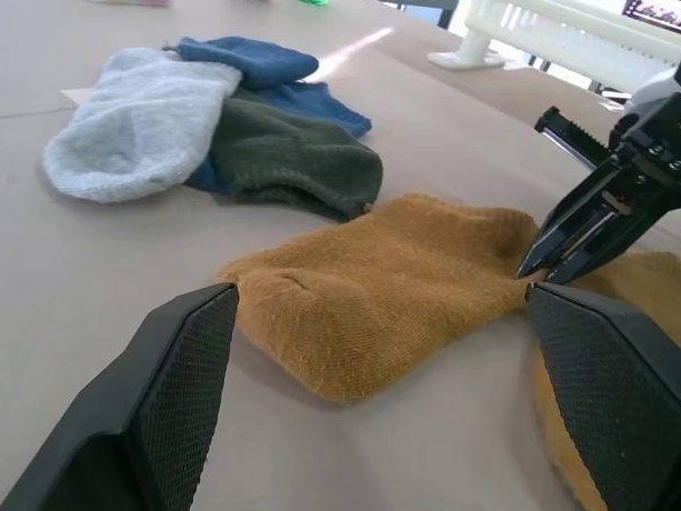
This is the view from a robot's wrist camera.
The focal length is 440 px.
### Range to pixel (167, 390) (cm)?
6.4 centimetres

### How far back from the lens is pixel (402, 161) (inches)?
12.1 inches

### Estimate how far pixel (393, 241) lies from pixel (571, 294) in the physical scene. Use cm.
12.5 centimetres

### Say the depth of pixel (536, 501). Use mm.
130 millimetres

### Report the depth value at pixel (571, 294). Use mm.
86 millimetres

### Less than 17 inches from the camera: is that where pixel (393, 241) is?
yes

